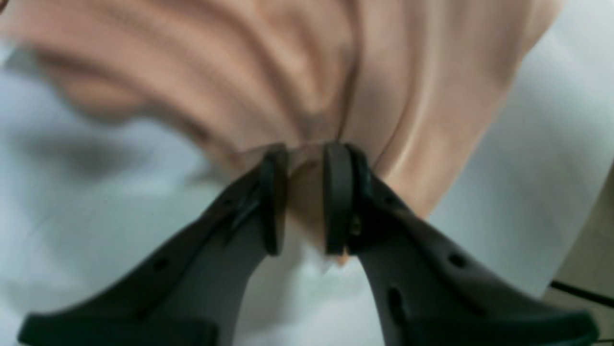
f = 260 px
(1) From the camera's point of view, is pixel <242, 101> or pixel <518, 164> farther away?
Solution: pixel <518, 164>
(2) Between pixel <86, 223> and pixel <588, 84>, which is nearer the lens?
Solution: pixel <86, 223>
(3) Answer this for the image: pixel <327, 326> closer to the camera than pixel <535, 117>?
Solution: Yes
